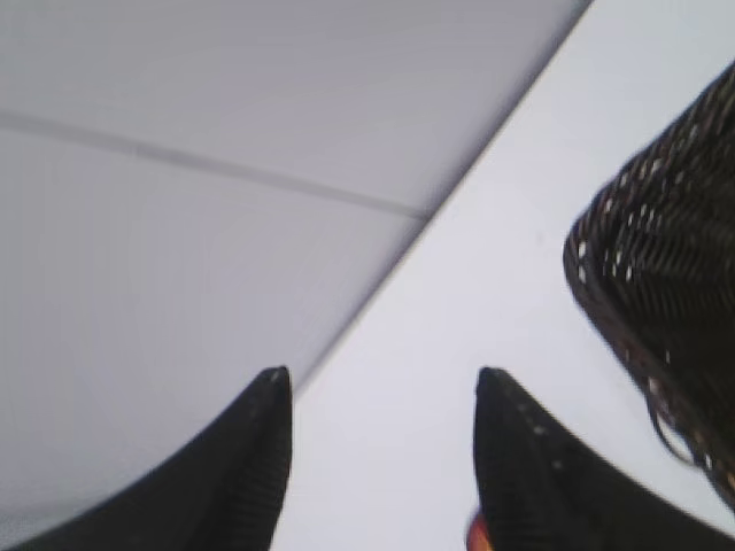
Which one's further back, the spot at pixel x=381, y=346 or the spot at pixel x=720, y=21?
The spot at pixel x=381, y=346, it's more distant.
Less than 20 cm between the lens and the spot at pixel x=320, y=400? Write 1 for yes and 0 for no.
0
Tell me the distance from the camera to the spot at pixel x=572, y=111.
Roughly 34.9 cm.
